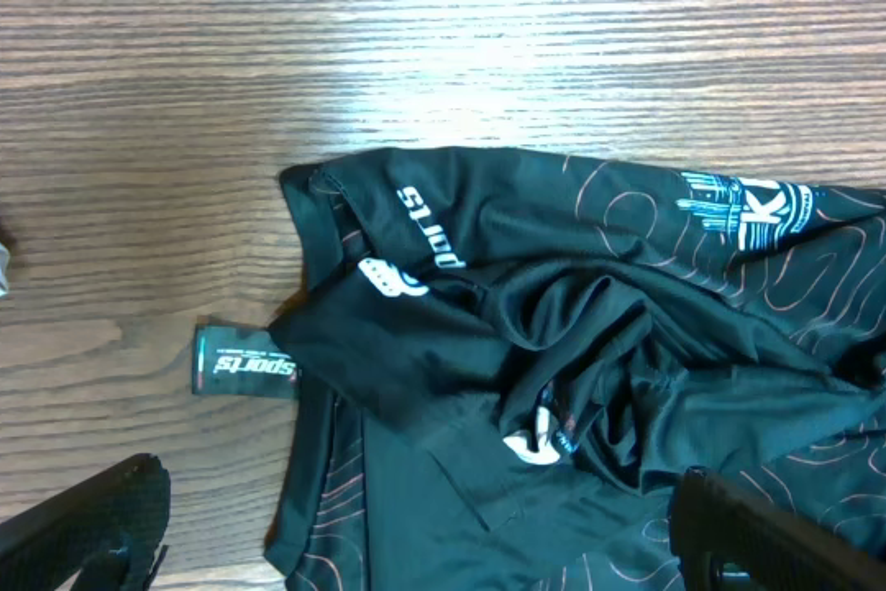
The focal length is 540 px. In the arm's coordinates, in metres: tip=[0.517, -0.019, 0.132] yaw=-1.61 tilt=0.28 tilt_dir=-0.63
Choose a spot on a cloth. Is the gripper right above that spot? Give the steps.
Cloth: pixel (583, 325)
Going straight down, the gripper lands at: (371, 312)
Offset right in the picture ≈ 0.087 m
Offset up in the picture ≈ -0.006 m
Picture right, in the arm's axes = (cos(yaw), sin(yaw)) = (cos(-1.61), sin(-1.61)) = (-0.039, -0.999)
Picture up, in the arm's axes = (-sin(yaw), cos(yaw)) = (0.999, -0.039)
Move = offset right × picture right + offset up × picture up = 0.087 × (-0.039, -0.999) + (-0.006) × (0.999, -0.039) = (-0.009, -0.087) m
Target = tip + move = (0.517, -0.019) + (-0.009, -0.087) = (0.508, -0.106) m
Distance to move = √((-0.009)² + (-0.087)²) = 0.087 m
Lined up (within 0.02 m)? 0.087 ≥ 0.02, so no
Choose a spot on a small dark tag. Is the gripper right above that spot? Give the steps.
Small dark tag: pixel (242, 366)
Going straight down, the gripper lands at: (371, 312)
Offset right in the picture ≈ -0.053 m
Offset up in the picture ≈ -0.025 m
Picture right, in the arm's axes = (cos(yaw), sin(yaw)) = (cos(-1.61), sin(-1.61)) = (-0.039, -0.999)
Picture up, in the arm's axes = (-sin(yaw), cos(yaw)) = (0.999, -0.039)
Move = offset right × picture right + offset up × picture up = -0.053 × (-0.039, -0.999) + (-0.025) × (0.999, -0.039) = (-0.023, 0.054) m
Target = tip + move = (0.517, -0.019) + (-0.023, 0.054) = (0.494, 0.035) m
Distance to move = √((-0.023)² + 0.054²) = 0.059 m
Lined up (within 0.02 m)? 0.059 ≥ 0.02, so no
